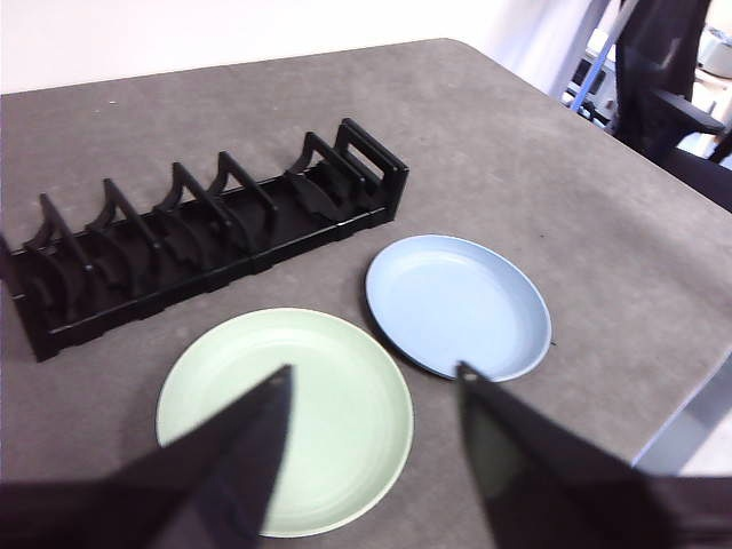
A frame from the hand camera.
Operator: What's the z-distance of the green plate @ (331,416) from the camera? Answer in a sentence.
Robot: The depth is 44.1 centimeters.
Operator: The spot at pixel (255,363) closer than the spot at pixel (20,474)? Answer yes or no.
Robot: no
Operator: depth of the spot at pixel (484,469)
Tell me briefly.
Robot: Looks like 10.9 centimeters.
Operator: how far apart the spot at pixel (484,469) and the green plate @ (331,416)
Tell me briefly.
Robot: roughly 34.7 centimeters
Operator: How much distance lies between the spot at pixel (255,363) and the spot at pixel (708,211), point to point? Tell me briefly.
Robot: approx 77.5 centimeters
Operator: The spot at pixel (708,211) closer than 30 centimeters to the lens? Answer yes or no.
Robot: no
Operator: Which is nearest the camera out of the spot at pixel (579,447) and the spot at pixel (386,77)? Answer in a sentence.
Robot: The spot at pixel (579,447) is nearer the lens.
